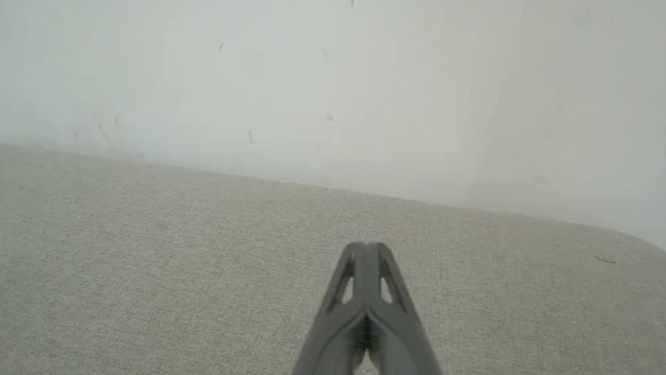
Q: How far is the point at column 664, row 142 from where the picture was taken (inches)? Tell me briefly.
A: The distance from the camera to the point at column 664, row 142 is 17.6 inches.
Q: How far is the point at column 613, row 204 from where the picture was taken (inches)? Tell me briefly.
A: The distance from the camera to the point at column 613, row 204 is 19.9 inches.
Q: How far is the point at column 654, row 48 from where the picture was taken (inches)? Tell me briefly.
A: The distance from the camera to the point at column 654, row 48 is 15.8 inches.
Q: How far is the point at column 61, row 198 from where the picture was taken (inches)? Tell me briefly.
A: The distance from the camera to the point at column 61, row 198 is 16.1 inches.
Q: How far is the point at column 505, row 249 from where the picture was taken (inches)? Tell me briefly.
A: The distance from the camera to the point at column 505, row 249 is 14.2 inches.
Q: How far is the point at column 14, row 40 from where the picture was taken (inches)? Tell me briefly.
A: The distance from the camera to the point at column 14, row 40 is 24.4 inches.
